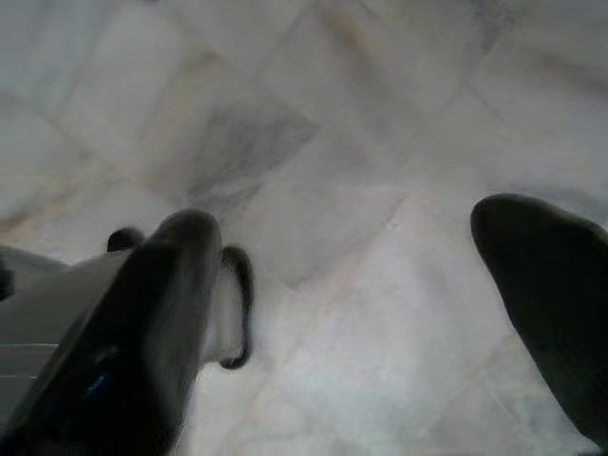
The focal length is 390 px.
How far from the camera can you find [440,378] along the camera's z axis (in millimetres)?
615

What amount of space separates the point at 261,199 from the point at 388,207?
0.207 metres

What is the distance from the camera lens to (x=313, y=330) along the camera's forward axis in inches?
24.66

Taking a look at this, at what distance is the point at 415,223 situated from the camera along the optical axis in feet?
2.034

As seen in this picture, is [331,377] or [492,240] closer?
[492,240]

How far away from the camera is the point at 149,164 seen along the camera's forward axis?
636 mm

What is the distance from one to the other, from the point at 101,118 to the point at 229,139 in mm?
221

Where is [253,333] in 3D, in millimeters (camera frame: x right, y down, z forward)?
(-86, 181, 630)

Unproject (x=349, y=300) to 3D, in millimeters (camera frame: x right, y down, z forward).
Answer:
(72, 125, 625)

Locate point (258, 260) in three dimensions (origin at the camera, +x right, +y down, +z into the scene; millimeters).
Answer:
(-76, 61, 630)

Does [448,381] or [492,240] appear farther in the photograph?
[448,381]

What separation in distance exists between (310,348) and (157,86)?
504 millimetres

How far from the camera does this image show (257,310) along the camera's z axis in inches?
24.78

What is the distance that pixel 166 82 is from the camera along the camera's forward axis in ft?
2.090

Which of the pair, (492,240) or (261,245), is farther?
(261,245)

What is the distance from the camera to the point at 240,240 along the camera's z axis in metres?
0.632

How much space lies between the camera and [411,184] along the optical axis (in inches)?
24.44

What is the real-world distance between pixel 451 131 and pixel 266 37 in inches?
13.49

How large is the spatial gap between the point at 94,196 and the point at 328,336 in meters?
0.454

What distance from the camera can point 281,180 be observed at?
63.0cm

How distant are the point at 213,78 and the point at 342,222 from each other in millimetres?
323
